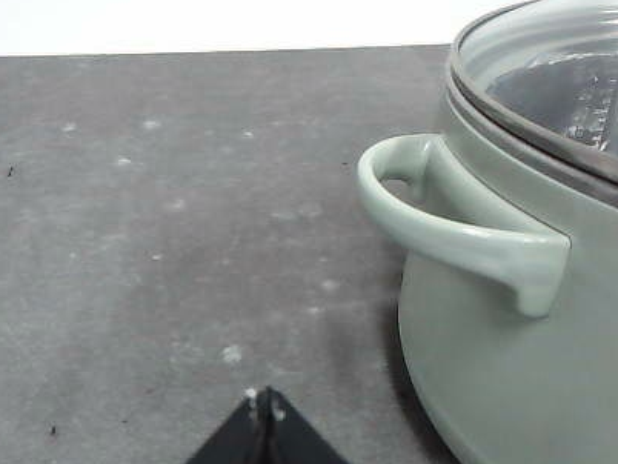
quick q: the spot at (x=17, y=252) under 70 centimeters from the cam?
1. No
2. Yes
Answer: 2
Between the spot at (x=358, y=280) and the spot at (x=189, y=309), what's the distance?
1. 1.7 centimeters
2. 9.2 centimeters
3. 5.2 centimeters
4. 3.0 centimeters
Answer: 2
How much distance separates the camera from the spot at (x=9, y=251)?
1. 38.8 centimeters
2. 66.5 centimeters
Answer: 1
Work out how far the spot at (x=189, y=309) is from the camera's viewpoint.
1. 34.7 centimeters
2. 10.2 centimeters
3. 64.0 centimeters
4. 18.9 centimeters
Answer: 1
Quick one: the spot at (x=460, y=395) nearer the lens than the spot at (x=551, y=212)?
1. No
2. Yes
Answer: 1
